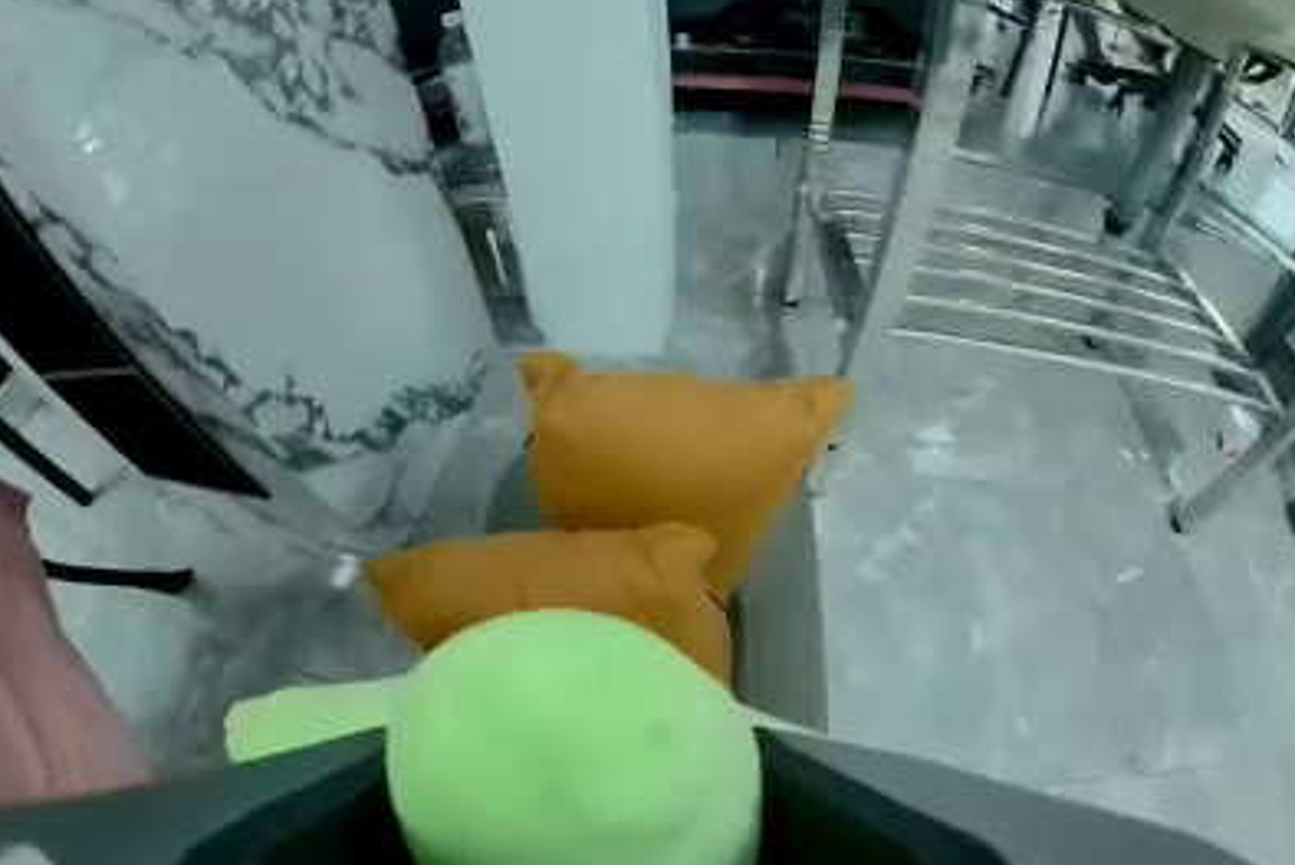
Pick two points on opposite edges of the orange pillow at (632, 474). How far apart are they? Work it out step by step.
Physical span ≈ 15.8 cm
Opposite edges: (531, 465), (792, 489)
Span in pixels = √((792 - 531)² + (489 - 465)²) = 262 px
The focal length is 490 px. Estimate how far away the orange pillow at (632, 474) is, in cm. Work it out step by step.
Depth = focal length · physical span / span in pixels = 490 · 15.8 / 262 = 29.5 cm
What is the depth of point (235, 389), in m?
0.37
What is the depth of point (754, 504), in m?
0.28
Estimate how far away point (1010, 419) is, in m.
0.65
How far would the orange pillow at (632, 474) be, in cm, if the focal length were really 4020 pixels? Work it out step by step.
Depth = focal length · physical span / span in pixels = 4020 · 15.8 / 262 = 242.4 cm
